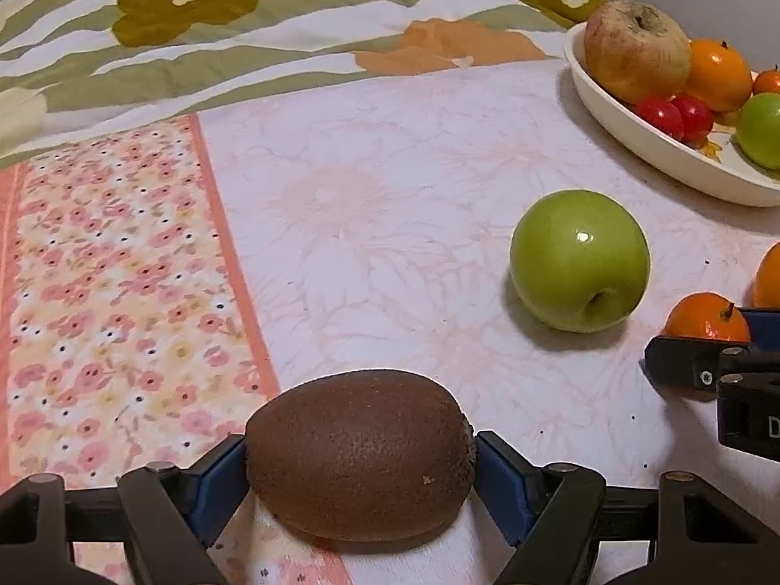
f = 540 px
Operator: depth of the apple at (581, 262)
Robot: 17.2 cm
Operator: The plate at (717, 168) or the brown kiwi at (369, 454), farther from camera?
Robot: the plate
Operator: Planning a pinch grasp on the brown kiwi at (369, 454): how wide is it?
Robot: 6.2 cm
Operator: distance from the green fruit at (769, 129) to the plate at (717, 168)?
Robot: 9.6 cm
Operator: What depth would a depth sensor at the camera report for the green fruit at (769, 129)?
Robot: 25.4 cm
